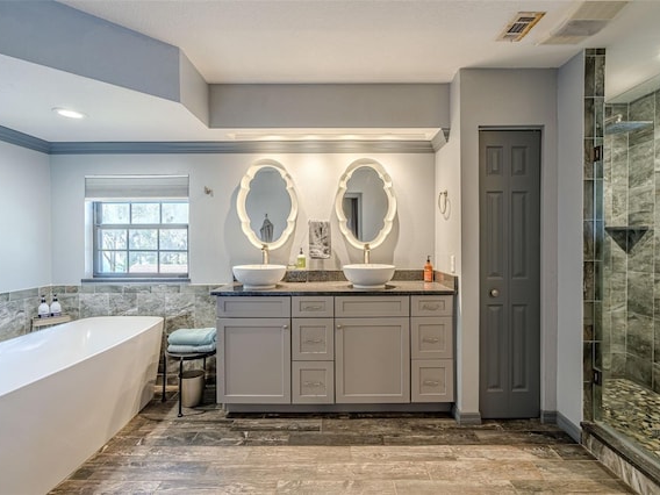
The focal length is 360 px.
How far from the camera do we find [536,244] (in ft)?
8.96

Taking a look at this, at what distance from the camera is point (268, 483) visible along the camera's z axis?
209 centimetres

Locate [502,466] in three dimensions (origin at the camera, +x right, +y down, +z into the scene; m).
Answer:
(1.07, 1.35, 2.21)

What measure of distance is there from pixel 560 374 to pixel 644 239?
143cm

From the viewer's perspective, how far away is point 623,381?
3.18 metres

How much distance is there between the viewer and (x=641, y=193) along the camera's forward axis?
9.84ft

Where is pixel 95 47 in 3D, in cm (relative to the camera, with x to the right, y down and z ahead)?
(-136, -116, 211)

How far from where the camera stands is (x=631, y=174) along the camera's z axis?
308 centimetres

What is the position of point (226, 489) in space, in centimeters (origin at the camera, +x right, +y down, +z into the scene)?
(-59, 137, 205)

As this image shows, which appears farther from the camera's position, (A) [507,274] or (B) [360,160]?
(B) [360,160]

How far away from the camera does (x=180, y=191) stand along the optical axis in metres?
3.49

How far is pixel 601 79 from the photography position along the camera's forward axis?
240 cm

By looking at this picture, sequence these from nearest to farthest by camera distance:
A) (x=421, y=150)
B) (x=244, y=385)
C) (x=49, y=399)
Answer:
(x=49, y=399)
(x=244, y=385)
(x=421, y=150)

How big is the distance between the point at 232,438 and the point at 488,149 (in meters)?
2.84

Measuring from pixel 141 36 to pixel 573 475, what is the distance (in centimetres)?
372

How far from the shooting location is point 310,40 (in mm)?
2284

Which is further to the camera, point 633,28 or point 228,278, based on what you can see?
point 228,278

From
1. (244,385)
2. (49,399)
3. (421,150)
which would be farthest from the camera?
(421,150)

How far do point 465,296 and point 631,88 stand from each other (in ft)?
7.09

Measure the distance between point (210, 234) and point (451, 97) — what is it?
2.46 m

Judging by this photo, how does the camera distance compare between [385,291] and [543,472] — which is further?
[385,291]

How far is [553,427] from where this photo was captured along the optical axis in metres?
2.64

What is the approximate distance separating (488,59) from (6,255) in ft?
13.5
